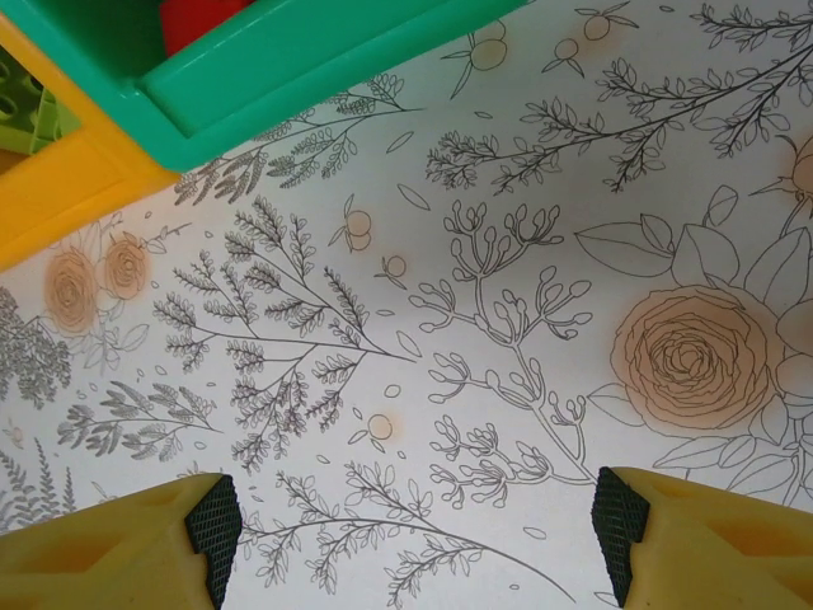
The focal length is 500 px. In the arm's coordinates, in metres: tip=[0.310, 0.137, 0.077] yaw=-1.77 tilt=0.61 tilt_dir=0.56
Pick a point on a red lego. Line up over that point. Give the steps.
Red lego: pixel (187, 19)
Spot straight below the gripper: (504, 418)
Gap right in the picture ≈ -0.083 m
Gap up in the picture ≈ 0.121 m
Picture right, in the arm's axes = (cos(yaw), sin(yaw)) = (cos(-1.77), sin(-1.77)) = (-0.198, -0.980)
Picture up, in the arm's axes = (-sin(yaw), cos(yaw)) = (0.980, -0.198)
Move = gap right × picture right + gap up × picture up = -0.083 × (-0.198, -0.980) + 0.121 × (0.980, -0.198) = (0.135, 0.057) m
Goal = tip + move = (0.310, 0.137) + (0.135, 0.057) = (0.445, 0.194) m
Length of the move = √(0.135² + 0.057²) = 0.147 m
Lined up before moving (within 0.02 m)? 0.147 ≥ 0.02, so no
